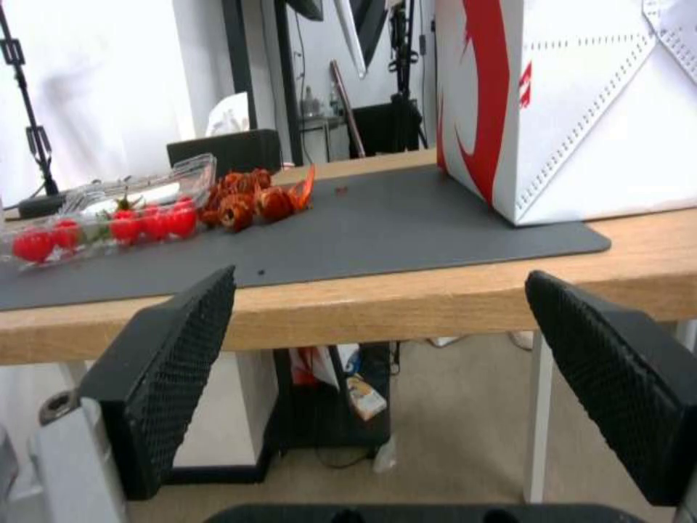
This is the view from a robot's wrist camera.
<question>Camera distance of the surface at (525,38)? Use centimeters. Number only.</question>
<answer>23.7</answer>
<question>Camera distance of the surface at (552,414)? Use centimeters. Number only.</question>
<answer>121.6</answer>
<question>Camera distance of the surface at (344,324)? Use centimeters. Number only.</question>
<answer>21.3</answer>
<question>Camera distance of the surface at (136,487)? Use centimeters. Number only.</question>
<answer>7.1</answer>
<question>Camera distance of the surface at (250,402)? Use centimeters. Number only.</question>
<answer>116.0</answer>
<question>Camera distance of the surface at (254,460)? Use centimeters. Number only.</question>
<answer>116.3</answer>
